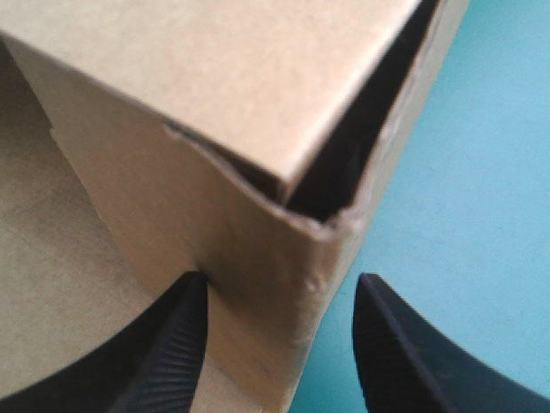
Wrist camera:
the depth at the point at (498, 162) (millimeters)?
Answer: 262 millimeters
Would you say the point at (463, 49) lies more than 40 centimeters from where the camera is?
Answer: no
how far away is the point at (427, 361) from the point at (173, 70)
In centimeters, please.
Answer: 7.0 centimeters
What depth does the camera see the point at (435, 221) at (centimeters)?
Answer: 25.3 centimeters
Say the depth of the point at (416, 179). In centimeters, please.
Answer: 26.1 centimeters
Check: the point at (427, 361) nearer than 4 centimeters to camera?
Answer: no
